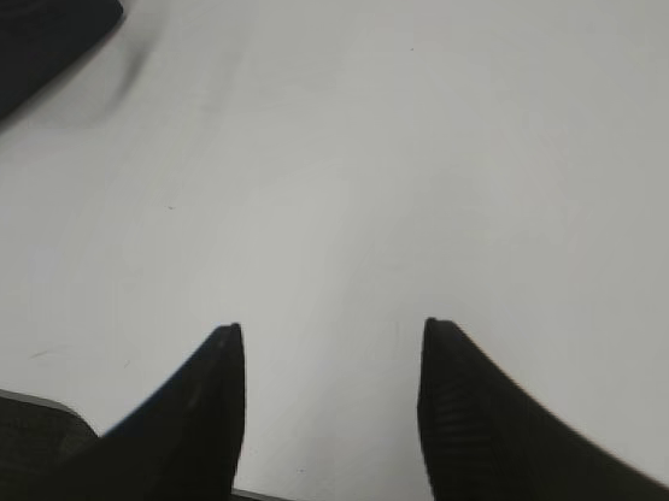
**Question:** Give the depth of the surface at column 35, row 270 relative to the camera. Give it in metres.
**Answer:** Roughly 0.382 metres

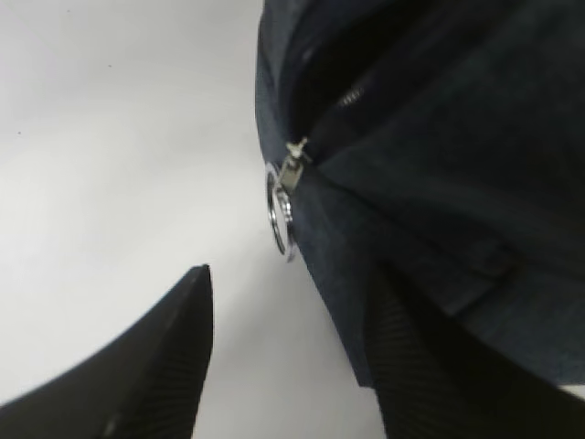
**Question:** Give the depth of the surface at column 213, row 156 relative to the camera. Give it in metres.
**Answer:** Roughly 0.218 metres

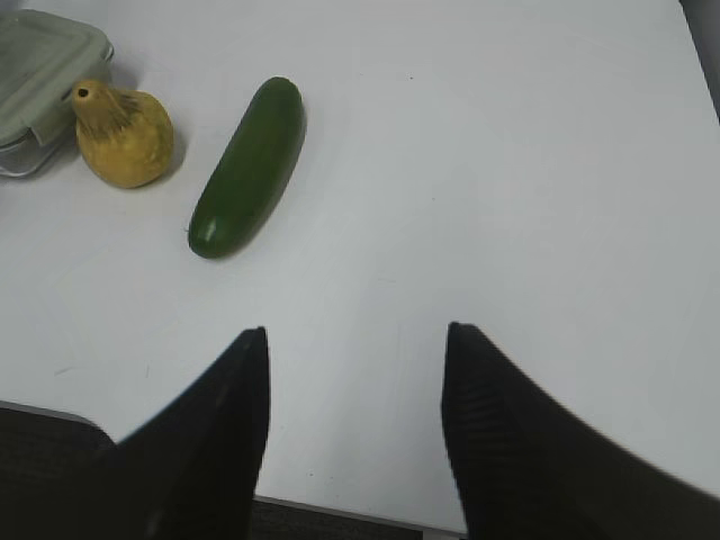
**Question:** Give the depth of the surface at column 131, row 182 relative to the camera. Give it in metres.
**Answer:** Roughly 0.413 metres

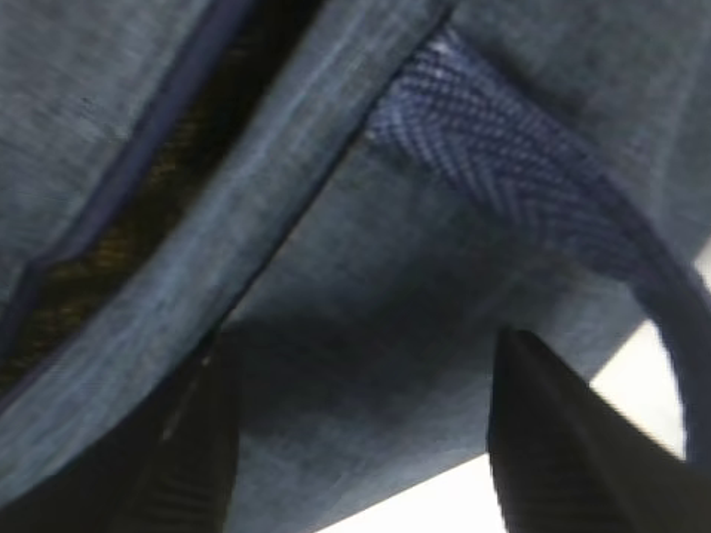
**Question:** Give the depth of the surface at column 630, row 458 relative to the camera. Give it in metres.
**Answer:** Roughly 0.082 metres

